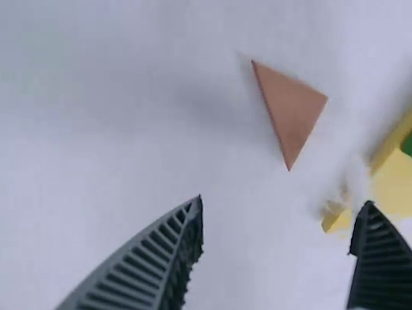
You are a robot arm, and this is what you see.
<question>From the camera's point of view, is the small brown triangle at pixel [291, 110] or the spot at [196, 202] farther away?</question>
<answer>the small brown triangle at pixel [291, 110]</answer>
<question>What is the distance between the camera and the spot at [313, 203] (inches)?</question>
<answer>6.3 in</answer>
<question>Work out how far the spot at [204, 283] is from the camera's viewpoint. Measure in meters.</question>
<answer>0.177 m</answer>
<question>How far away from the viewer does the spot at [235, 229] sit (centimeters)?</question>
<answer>16.7 cm</answer>
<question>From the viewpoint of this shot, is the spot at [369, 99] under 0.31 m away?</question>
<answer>yep</answer>
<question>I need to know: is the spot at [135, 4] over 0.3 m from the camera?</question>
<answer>nope</answer>
